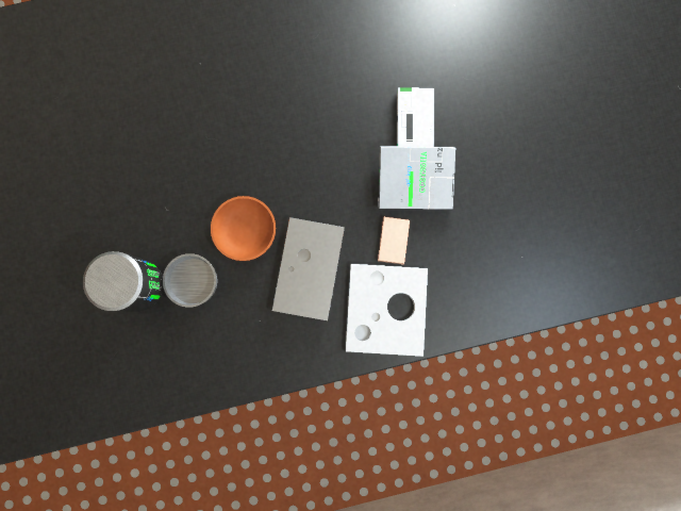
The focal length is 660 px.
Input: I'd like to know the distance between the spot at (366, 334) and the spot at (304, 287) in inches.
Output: 4.3
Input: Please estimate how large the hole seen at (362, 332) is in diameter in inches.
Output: 0.9
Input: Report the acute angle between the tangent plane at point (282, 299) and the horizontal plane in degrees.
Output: 0
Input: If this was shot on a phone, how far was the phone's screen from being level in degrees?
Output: 5
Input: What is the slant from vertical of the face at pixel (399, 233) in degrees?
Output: 90
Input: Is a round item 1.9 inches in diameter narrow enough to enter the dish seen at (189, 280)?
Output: yes
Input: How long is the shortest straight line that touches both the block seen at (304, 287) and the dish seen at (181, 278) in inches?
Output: 3.2
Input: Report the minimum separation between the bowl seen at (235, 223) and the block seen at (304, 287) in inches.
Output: 0.6
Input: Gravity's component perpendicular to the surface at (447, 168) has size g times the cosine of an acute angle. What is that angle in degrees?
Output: 17
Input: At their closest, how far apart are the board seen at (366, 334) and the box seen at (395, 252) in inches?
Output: 0.2
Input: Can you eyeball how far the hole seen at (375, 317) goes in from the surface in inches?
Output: 0.2
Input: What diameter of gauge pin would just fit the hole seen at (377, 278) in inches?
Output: 0.8
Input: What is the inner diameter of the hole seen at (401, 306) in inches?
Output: 1.5
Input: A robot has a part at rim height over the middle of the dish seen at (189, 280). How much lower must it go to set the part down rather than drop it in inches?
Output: 0.9
